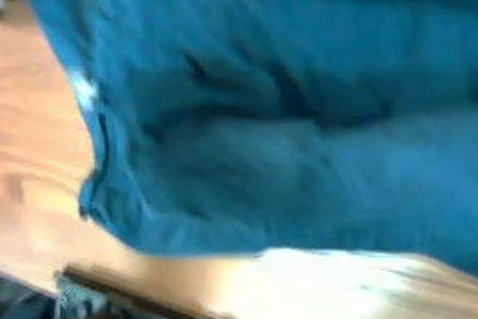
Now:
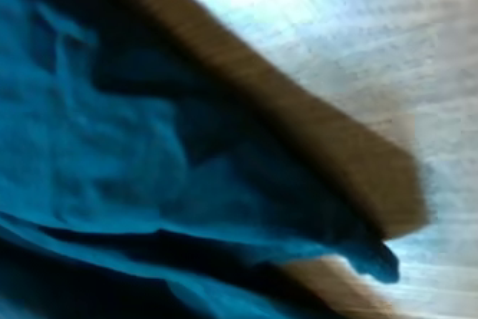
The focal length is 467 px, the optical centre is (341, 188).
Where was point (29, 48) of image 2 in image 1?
out of view
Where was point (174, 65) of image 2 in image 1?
out of view
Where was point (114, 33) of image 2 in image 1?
out of view
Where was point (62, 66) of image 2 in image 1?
out of view
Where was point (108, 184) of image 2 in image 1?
out of view
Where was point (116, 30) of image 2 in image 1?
out of view
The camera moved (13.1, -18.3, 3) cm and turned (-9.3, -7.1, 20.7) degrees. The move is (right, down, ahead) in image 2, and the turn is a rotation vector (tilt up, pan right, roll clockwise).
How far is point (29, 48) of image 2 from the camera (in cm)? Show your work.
In image 1: out of view, so can't triangulate
Depth by eye: about 14.9 cm
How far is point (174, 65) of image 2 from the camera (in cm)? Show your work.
In image 1: out of view, so can't triangulate
Depth by eye: about 15.6 cm
